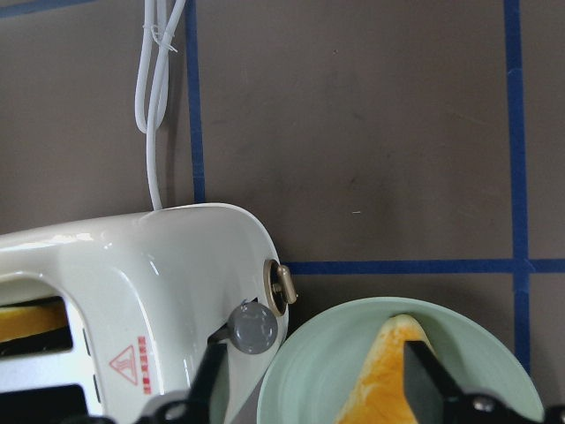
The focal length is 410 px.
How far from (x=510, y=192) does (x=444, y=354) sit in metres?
0.124

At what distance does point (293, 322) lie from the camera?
324mm

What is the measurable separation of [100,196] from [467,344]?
12.37 inches

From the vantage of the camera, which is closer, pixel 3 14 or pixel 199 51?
pixel 199 51

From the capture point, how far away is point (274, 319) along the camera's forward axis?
0.622ft

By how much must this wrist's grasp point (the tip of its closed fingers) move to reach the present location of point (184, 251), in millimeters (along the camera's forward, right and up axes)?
(29, -58, 40)

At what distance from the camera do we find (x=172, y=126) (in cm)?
33.9

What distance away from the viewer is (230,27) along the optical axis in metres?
0.324

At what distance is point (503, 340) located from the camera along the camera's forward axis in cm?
29.0

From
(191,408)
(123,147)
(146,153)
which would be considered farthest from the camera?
(123,147)

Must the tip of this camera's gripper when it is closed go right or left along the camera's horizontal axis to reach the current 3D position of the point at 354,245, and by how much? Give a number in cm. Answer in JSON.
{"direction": "right", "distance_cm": 4.1}

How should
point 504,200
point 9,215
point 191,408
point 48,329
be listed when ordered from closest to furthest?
point 191,408 → point 48,329 → point 504,200 → point 9,215

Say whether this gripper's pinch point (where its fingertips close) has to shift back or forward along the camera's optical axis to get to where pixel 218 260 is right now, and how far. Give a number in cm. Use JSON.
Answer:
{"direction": "forward", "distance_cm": 5.0}

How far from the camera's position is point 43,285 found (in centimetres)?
18.5

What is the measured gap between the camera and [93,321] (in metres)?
0.176

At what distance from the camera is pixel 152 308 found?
0.558 ft

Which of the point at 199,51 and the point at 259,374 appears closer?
the point at 259,374

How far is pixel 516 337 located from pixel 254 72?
0.898 ft

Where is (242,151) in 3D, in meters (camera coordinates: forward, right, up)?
(0.326, -0.033, 0.048)

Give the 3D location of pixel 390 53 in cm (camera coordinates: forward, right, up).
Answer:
(29.8, 7.7, 11.5)

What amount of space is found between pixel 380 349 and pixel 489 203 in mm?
127

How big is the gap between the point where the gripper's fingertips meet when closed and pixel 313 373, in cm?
17.0

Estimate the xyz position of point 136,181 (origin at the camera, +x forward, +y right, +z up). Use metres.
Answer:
(0.348, -0.125, 0.026)

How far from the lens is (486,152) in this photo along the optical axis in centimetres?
28.7

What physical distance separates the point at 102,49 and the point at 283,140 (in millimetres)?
178

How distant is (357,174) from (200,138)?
5.10 inches
